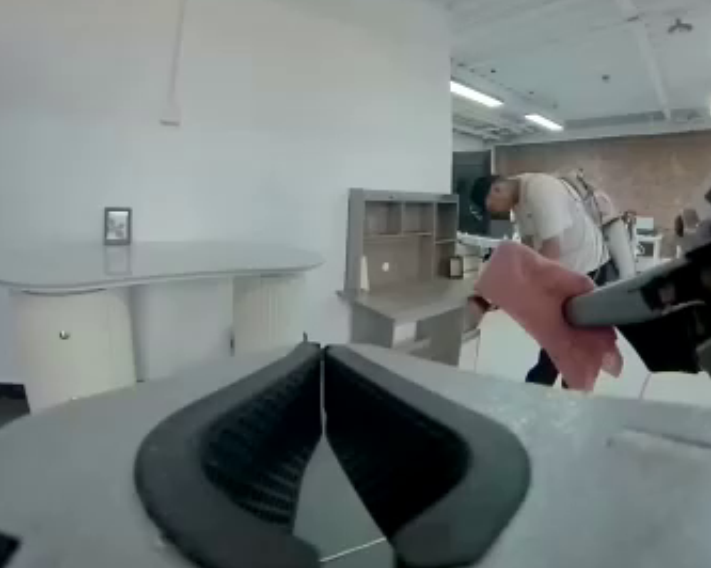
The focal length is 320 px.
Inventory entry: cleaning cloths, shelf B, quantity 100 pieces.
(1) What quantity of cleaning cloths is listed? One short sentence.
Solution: The listed quantity is 100 pieces.
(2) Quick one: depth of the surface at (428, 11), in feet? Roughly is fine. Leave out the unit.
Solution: 6
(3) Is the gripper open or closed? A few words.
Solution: Closed, with its tips together.
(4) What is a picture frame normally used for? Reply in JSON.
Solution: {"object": "picture frame", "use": "displaying a photo or picture"}
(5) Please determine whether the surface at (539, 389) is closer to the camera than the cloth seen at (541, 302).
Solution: yes
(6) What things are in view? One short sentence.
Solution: A gripper, a pink cloth, a person, a picture frame, a white table and a desk with shelves are in view.
